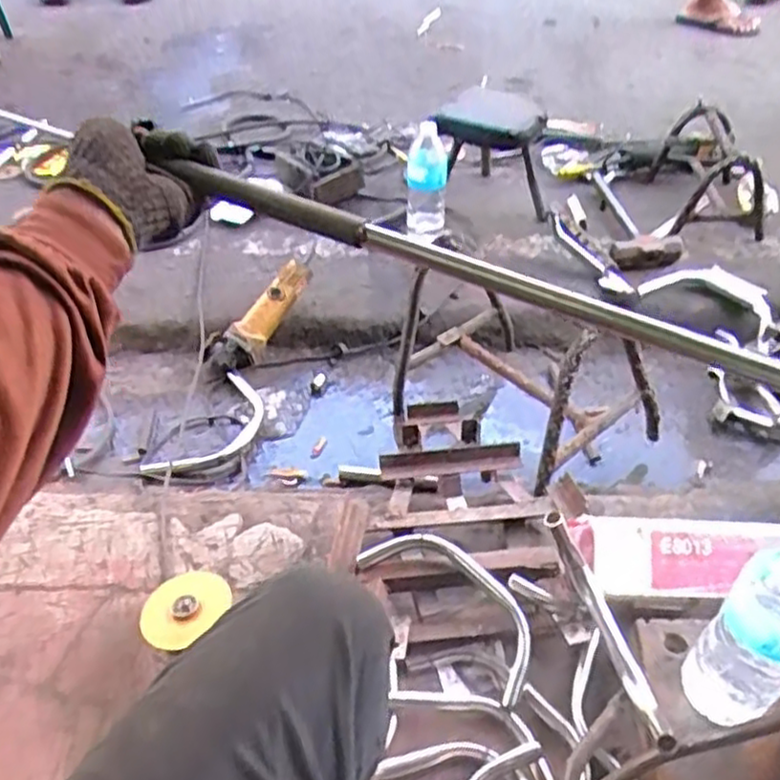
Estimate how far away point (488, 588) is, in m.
0.790
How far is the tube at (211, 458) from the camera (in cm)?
125.5
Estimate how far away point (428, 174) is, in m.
1.489
